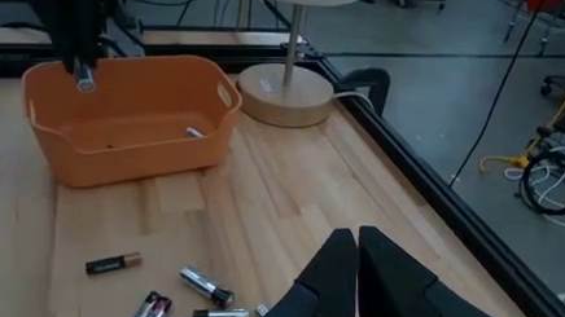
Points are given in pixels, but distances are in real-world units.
**Q: distance between pixel (x=96, y=308) and pixel (x=382, y=30)?**
Approx. 3764 mm

**How distant is pixel (x=426, y=1) from pixel (x=8, y=189)?**
Approx. 5024 mm

**Distance of pixel (x=134, y=66) from the lens?**
Approx. 508 mm

**At what distance from the camera does pixel (x=96, y=308) appear?**
Approx. 326 mm

**depth from camera for pixel (x=382, y=30)**
Approx. 3721 mm

